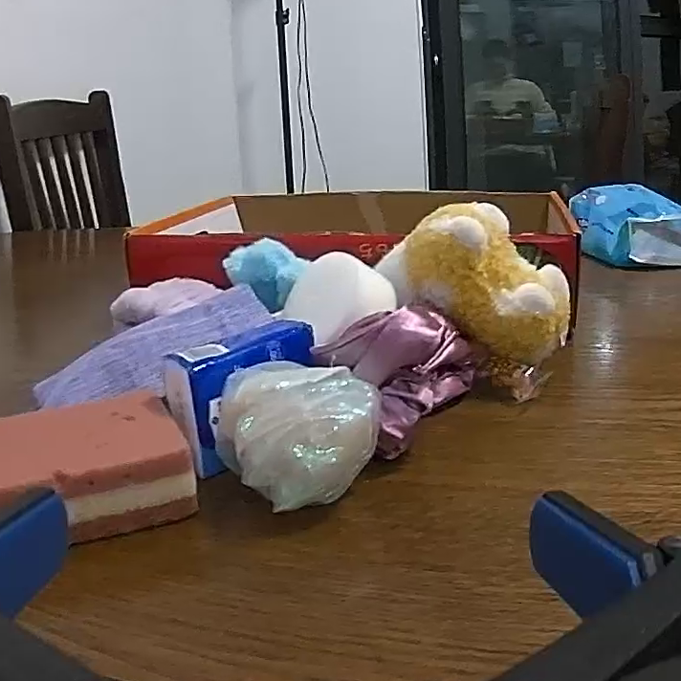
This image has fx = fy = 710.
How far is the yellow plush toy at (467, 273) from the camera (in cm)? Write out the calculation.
Actual size: about 10.1 cm
Endpoints: (418, 224), (548, 355)
Apparent size = sqrt((548 - 418)^2 + (355 - 224)^2) = 185 px
Depth = focal length * actual size / apparent size = 710 * 10.1 / 185 = 38.8 cm
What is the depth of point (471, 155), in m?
2.179
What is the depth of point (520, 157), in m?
2.159
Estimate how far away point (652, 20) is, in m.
2.946
